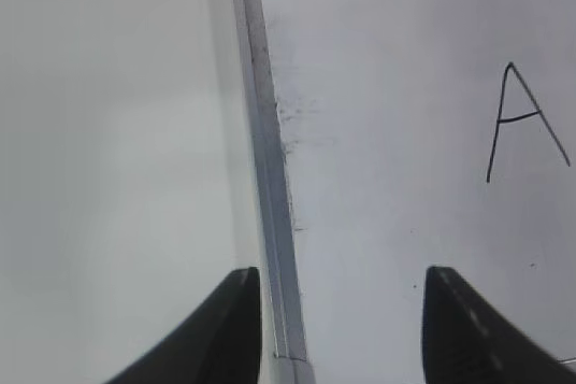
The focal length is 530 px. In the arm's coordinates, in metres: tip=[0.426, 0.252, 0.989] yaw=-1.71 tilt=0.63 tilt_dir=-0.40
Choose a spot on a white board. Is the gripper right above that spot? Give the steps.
White board: at (399, 23)
Where the gripper would land: (277, 303)
Offset right in the image ≈ 0.074 m
Offset up in the image ≈ 0.183 m
Image right, in the arm's axes = (cos(yaw), sin(yaw)) = (cos(-1.71), sin(-1.71)) = (-0.139, -0.990)
Image up, in the arm's axes = (-sin(yaw), cos(yaw)) = (0.990, -0.139)
Move = offset right × image right + offset up × image up = 0.074 × (-0.139, -0.990) + 0.183 × (0.990, -0.139) = (0.171, -0.099) m
Goal = tip + move = (0.426, 0.252) + (0.171, -0.099) = (0.597, 0.153) m
Distance to move = √(0.171² + (-0.099)²) = 0.198 m
Lined up (within 0.02 m)? 0.198 ≥ 0.02, so no
